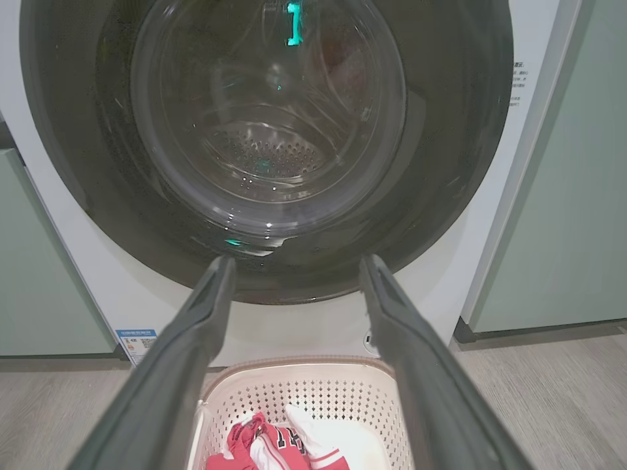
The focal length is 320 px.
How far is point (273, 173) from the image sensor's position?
1.418 feet

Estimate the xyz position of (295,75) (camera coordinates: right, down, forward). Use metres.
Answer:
(-0.021, -0.181, 0.356)

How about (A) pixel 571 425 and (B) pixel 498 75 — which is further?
(A) pixel 571 425

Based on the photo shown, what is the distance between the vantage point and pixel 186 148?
0.40 m

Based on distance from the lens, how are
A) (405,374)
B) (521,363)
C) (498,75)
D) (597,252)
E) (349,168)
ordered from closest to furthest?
(405,374) < (498,75) < (349,168) < (597,252) < (521,363)

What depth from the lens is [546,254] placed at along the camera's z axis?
1.667 feet

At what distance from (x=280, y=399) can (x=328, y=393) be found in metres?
0.08

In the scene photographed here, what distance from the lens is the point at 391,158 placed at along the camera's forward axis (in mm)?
379

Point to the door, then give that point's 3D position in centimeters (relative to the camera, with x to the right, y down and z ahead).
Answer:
[73,164], at (-26.5, -7.8, 34.1)

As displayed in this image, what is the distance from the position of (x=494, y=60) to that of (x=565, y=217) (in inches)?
11.82

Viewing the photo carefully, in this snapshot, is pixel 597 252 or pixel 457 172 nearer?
pixel 457 172

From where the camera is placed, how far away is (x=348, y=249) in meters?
0.42

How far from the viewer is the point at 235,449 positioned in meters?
0.46

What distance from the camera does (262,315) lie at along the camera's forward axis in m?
0.54

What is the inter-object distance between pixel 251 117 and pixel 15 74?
246 millimetres

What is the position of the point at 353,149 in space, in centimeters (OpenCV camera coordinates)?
(5.1, -10.9, 41.0)

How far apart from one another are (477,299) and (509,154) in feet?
0.91

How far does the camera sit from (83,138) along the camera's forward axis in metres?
0.33
